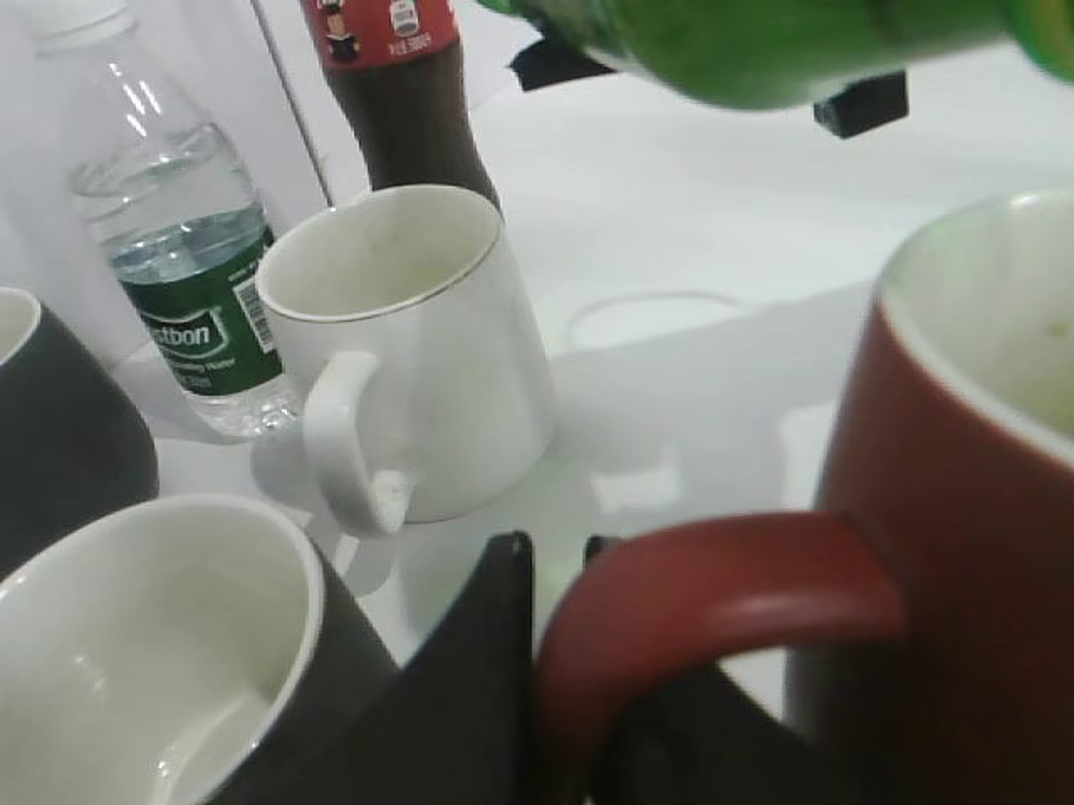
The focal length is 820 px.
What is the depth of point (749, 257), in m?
0.38
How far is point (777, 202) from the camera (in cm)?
41.0
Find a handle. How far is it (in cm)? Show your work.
Position in the image: (707, 606)
Edges: (538, 678), (866, 544)
Apparent size = √((866 − 538)² + (678 − 544)²) = 354 px
Physical size ≈ 3.2 cm
Depth = focal length × physical size ÷ apparent size = 820 × 3.2 ÷ 354 = 7.4 cm
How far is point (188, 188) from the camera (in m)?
0.29
